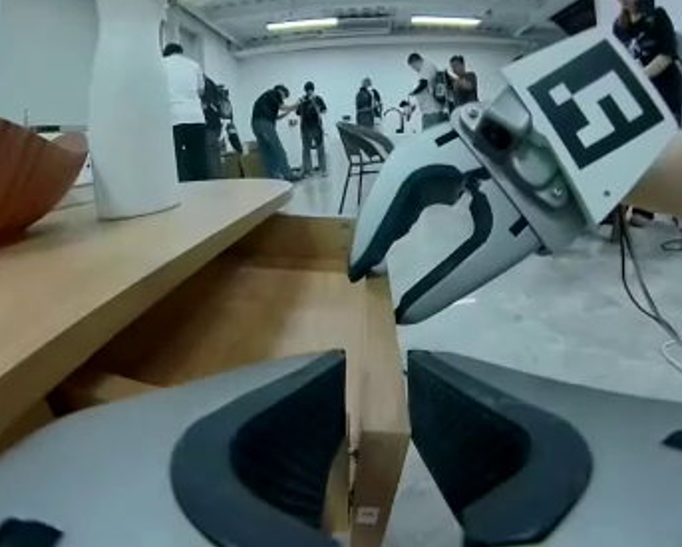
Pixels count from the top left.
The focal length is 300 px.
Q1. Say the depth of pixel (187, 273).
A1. Approximately 167 millimeters.

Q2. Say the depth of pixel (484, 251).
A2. Approximately 160 millimeters.

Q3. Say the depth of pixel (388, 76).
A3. Approximately 4088 millimeters.

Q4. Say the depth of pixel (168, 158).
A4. Approximately 276 millimeters.

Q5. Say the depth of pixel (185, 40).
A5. Approximately 3312 millimeters.

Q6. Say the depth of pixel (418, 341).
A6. Approximately 779 millimeters.

